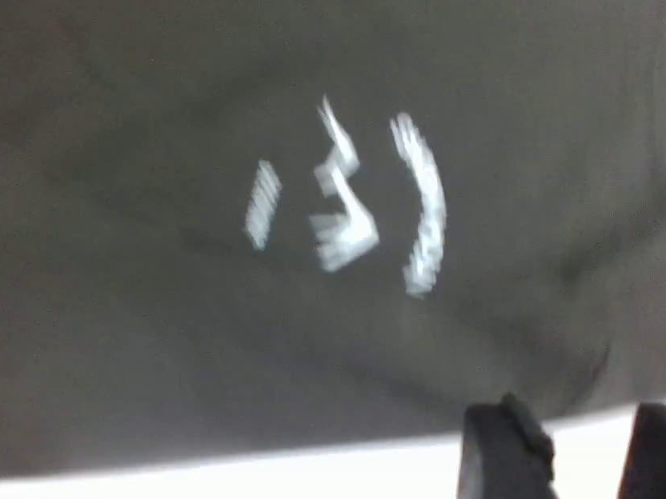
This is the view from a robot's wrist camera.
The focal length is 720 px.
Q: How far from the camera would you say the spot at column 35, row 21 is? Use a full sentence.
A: The estimated depth of the spot at column 35, row 21 from the camera is 260 mm.
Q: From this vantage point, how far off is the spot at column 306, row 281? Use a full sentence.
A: The spot at column 306, row 281 is at a depth of 277 mm.
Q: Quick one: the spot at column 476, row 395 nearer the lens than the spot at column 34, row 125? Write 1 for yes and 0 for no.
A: 0
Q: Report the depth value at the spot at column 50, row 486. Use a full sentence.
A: The spot at column 50, row 486 is at a depth of 251 mm.
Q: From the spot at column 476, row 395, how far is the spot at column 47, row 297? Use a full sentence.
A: The straight-line distance between the spot at column 476, row 395 and the spot at column 47, row 297 is 171 mm.
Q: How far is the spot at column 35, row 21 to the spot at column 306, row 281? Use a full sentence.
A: Measured in 3D, the distance from the spot at column 35, row 21 to the spot at column 306, row 281 is 137 mm.
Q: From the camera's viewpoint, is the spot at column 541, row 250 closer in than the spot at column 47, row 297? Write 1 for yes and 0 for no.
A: 0
